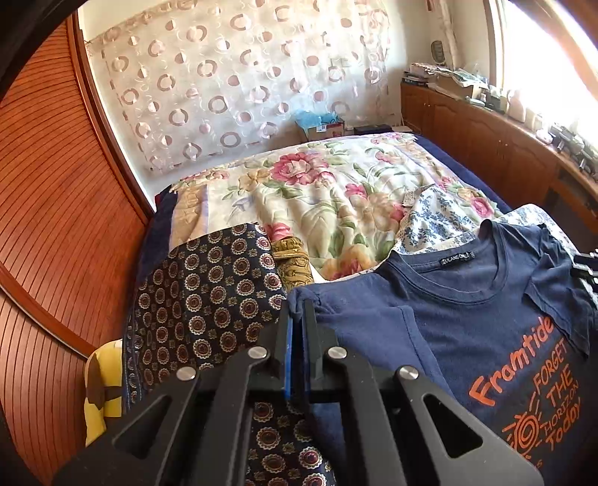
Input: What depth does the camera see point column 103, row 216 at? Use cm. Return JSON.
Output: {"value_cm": 58.4}
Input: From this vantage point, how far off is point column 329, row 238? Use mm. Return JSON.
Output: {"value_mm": 642}
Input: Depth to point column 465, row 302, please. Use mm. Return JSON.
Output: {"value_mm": 195}
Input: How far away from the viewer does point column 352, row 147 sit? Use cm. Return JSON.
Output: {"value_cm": 104.5}
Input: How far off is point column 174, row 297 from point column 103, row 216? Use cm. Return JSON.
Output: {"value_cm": 71.7}
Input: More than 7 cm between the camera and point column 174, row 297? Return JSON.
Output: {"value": true}
